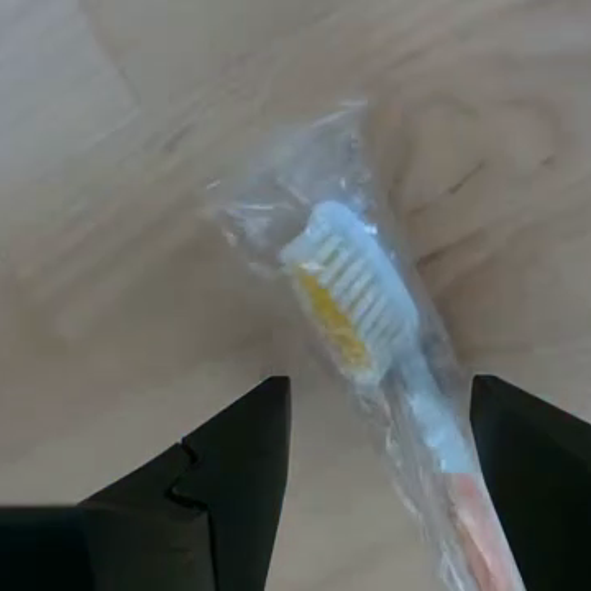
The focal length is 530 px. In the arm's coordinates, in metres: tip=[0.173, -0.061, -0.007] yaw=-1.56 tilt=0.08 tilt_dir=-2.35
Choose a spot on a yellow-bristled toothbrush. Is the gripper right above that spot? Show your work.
Yellow-bristled toothbrush: pixel (352, 293)
Spot straight below the gripper: (377, 390)
Offset right in the image ≈ -0.006 m
Offset up in the image ≈ 0.022 m
Image right, in the arm's axes = (cos(yaw), sin(yaw)) = (cos(-1.56), sin(-1.56)) = (0.011, -1.000)
Image up, in the arm's axes = (-sin(yaw), cos(yaw)) = (1.000, 0.011)
Move = offset right × image right + offset up × image up = -0.006 × (0.011, -1.000) + 0.022 × (1.000, 0.011) = (0.022, 0.006) m
Target = tip + move = (0.173, -0.061) + (0.022, 0.006) = (0.195, -0.055) m
Length of the move = √(0.022² + 0.006²) = 0.023 m
Lined up (within 0.02 m)? 0.023 ≥ 0.02, so no
